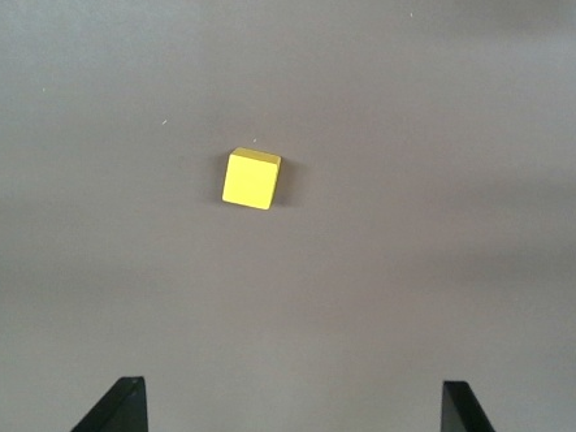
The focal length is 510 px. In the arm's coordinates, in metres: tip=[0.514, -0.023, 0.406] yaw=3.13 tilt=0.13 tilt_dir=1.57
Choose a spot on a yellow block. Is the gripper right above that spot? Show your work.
Yellow block: pixel (252, 172)
Spot straight below the gripper: (317, 173)
Gap right in the picture ≈ -0.064 m
Gap up in the picture ≈ 0.011 m
Picture right, in the arm's axes = (cos(yaw), sin(yaw)) = (cos(3.13), sin(3.13)) = (-1.000, 0.012)
Picture up, in the arm's axes = (-sin(yaw), cos(yaw)) = (-0.012, -1.000)
Move = gap right · picture right + gap up · picture up = -0.064 · (-1.000, 0.012) + 0.011 · (-0.012, -1.000) = (0.064, -0.012) m
Target = tip + move = (0.514, -0.023) + (0.064, -0.012) = (0.578, -0.035) m
Length of the move = √(0.064² + (-0.012)²) = 0.065 m
Lined up (within 0.02 m)? 0.065 ≥ 0.02, so no
